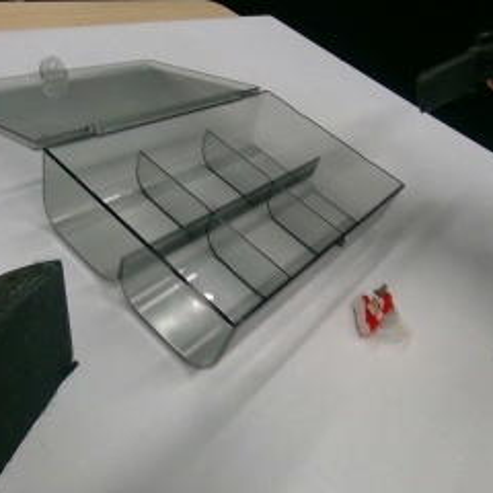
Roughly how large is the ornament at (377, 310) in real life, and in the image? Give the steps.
Actual size ~ 2.3 cm
Edges: (356, 321), (393, 303)
Size in the image = sqrt((393 - 356)**2 + (321 - 303)**2) = 41 px
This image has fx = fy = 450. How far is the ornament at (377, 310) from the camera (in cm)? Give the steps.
Distance from the camera = focal length * actual size / size in the image = 450 * 2.3 / 41 = 25.2 cm
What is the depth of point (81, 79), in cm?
33.7
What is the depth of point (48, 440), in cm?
16.4
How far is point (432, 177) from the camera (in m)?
0.423
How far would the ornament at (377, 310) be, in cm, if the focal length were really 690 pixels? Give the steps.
Distance from the camera = focal length * actual size / size in the image = 690 * 2.3 / 41 = 38.7 cm
